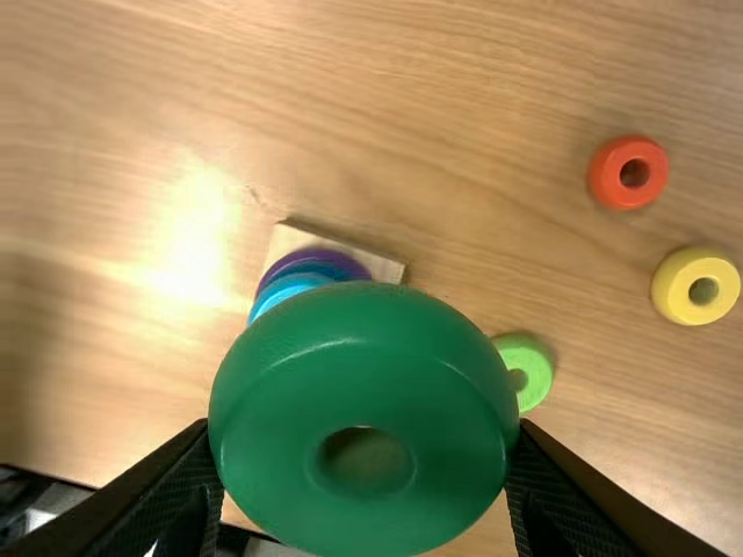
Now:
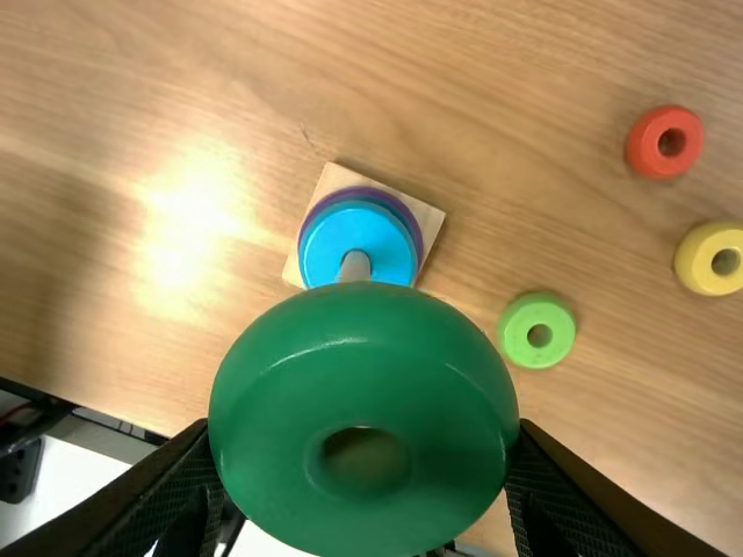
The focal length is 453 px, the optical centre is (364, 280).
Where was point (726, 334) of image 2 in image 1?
[712, 360]
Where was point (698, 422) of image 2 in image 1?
[692, 451]
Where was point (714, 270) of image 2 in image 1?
[692, 300]
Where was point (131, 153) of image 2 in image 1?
[80, 227]
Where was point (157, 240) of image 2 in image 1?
[116, 311]
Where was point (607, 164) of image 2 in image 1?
[571, 197]
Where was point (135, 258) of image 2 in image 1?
[97, 330]
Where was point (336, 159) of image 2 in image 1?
[286, 217]
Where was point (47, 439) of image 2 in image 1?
[31, 513]
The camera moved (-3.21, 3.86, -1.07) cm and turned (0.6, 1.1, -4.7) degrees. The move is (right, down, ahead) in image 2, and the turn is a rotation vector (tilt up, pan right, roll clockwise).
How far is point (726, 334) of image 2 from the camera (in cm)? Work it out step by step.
Same point in image 1: (712, 360)
Lens distortion: small
With the camera's turn undone = (712, 360) rotated by (-0.6, -1.1, 4.7) degrees = (691, 391)
Shift in y = 391 - 334 = 57 px
Pixels from centre = 391 - 280 = 111 px
Depth = (focal length × move down - pixels from centre × move ahead) / shift = (453 × 3.86 - 111 × (-1.07)) / 57 = (1748.58 - (-118.77)) / 57 = 1867.35 / 57 = 32.8 cm
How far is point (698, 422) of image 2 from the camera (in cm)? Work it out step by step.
Same point in image 1: (692, 451)
Lens distortion: small
With the camera's turn undone = (692, 451) rotated by (-0.6, -1.1, 4.7) degrees = (665, 480)
Shift in y = 480 - 422 = 58 px
Pixels from centre = 480 - 280 = 200 px
Depth = (focal length × move down - pixels from centre × move ahead) / shift = (453 × 3.86 - 200 × (-1.07)) / 58 = (1748.58 - (-214)) / 58 = 1962.58 / 58 = 33.8 cm
